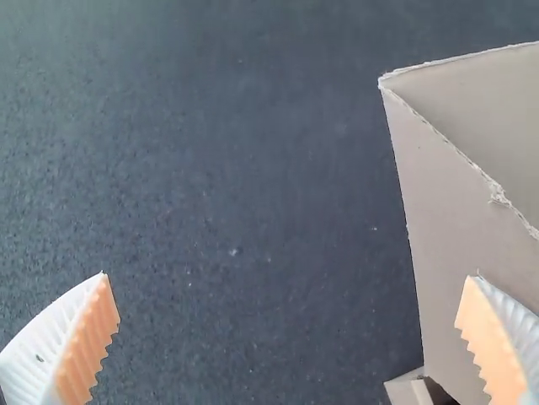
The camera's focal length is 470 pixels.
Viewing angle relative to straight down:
24 degrees
